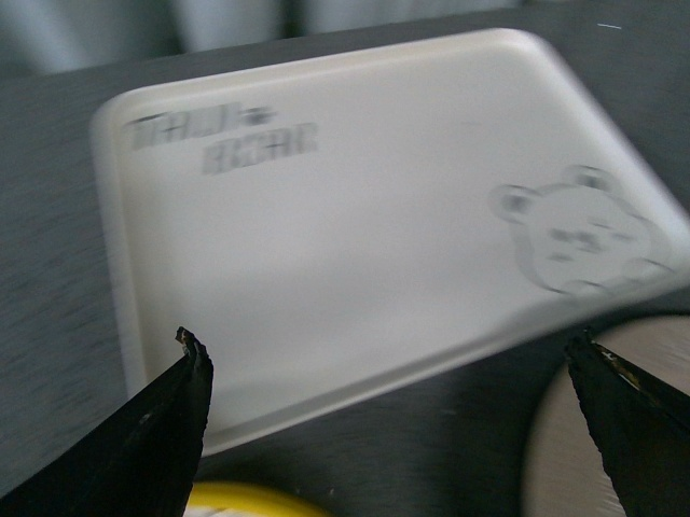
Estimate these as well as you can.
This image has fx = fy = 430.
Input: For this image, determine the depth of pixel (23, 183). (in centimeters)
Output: 28.9 cm
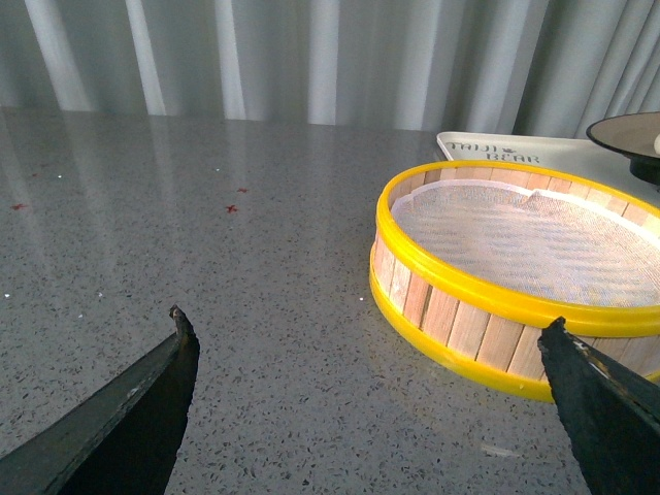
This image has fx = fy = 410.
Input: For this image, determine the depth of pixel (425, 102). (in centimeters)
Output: 69.3 cm
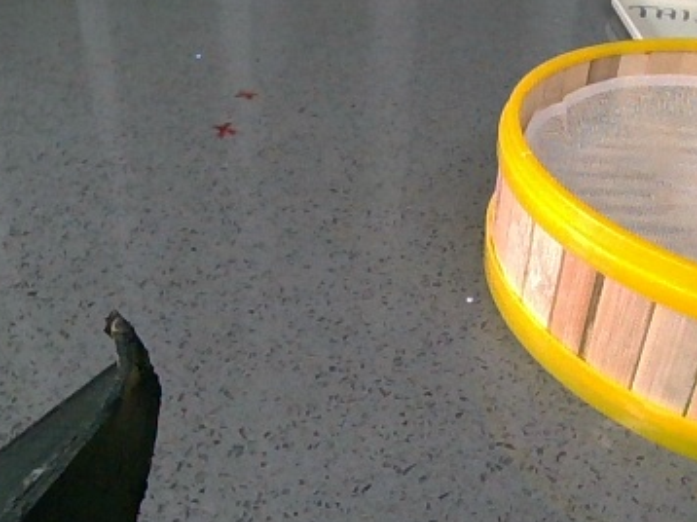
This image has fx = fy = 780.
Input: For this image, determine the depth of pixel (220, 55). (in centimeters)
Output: 53.3 cm
